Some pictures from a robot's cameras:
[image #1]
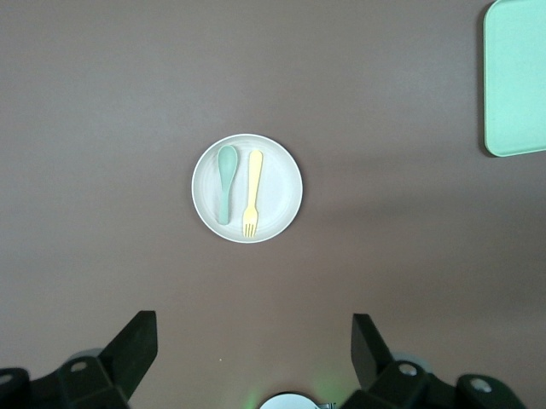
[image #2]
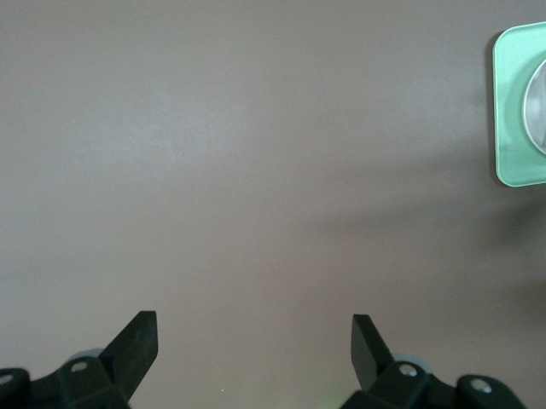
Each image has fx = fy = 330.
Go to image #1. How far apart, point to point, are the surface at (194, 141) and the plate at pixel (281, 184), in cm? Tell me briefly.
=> I get 17.3 centimetres.
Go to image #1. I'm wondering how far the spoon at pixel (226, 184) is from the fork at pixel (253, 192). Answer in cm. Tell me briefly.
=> It's about 5.1 centimetres.
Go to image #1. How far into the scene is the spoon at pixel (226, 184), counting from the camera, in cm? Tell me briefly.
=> Roughly 59.6 centimetres from the viewpoint.
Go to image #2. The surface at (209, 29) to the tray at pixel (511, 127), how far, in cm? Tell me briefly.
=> approx 54.1 centimetres
